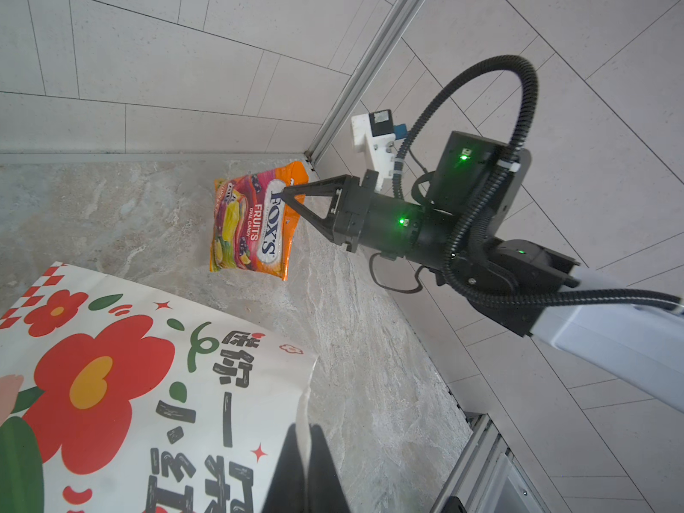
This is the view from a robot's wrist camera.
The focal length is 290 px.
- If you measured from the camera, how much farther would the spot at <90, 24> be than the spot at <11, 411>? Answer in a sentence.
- Along the optical axis, the spot at <90, 24> lies beyond the spot at <11, 411> by 193 mm.
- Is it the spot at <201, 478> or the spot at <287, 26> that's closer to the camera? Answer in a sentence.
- Comparing the spot at <201, 478> with the spot at <287, 26>, the nearer to the camera is the spot at <201, 478>.
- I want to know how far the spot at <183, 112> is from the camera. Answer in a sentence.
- Looking through the camera, the spot at <183, 112> is about 490 mm away.
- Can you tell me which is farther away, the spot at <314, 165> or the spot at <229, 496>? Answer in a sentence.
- From the camera's viewpoint, the farther of the spot at <314, 165> and the spot at <229, 496> is the spot at <314, 165>.
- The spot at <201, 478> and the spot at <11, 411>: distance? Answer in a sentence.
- From the spot at <201, 478> to the spot at <11, 411> it is 122 mm.
